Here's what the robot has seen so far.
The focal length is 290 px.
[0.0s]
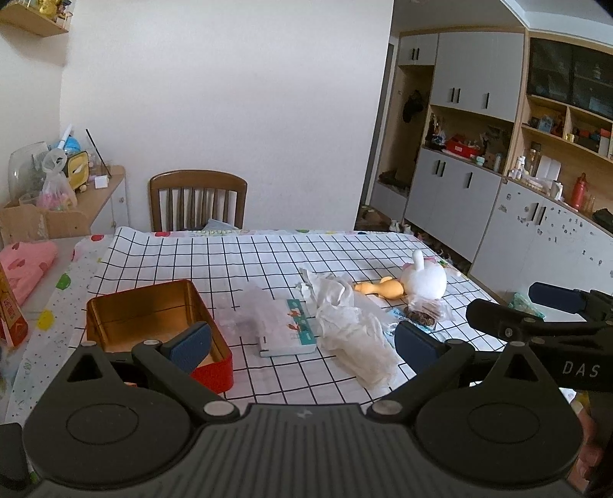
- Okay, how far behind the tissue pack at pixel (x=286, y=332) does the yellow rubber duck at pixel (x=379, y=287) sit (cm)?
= 15
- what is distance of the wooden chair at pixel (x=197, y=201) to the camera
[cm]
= 127
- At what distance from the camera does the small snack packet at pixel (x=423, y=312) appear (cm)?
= 51
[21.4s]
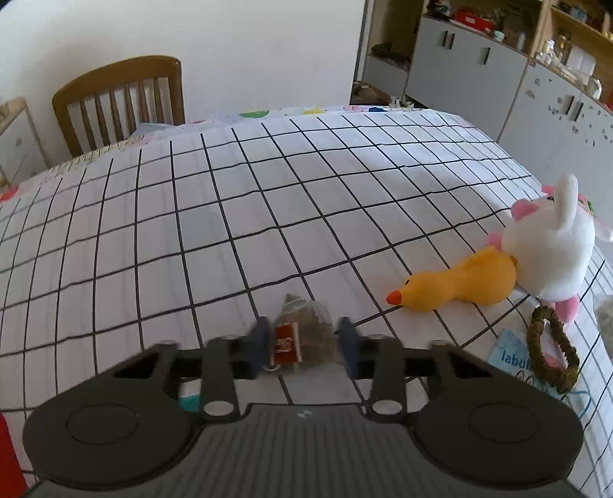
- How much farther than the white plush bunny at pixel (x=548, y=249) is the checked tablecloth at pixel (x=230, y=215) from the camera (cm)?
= 7
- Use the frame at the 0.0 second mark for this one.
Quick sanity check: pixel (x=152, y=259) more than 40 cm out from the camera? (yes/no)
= yes
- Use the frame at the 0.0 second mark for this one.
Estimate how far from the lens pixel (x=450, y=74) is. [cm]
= 204
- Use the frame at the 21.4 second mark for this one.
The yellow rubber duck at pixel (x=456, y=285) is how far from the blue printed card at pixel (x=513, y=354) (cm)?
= 7
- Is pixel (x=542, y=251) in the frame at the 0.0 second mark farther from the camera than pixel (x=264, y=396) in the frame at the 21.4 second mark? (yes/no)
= yes
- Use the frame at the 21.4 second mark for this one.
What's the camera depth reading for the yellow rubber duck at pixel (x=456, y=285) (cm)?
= 17
